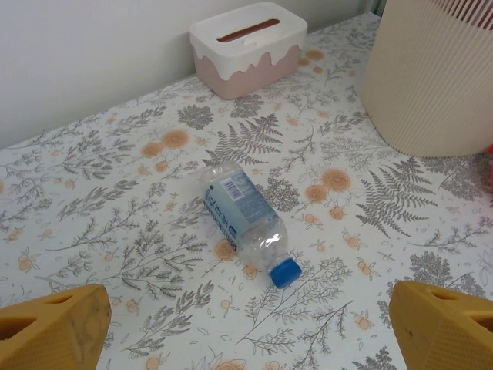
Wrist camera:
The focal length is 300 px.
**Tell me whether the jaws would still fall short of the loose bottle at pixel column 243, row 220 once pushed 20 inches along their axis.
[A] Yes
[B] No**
B

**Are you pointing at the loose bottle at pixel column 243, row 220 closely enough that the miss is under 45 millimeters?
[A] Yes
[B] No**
B

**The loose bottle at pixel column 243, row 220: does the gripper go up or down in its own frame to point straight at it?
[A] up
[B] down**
B

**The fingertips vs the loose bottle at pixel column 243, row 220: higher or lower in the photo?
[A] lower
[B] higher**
A

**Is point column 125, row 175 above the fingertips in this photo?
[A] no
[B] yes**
B

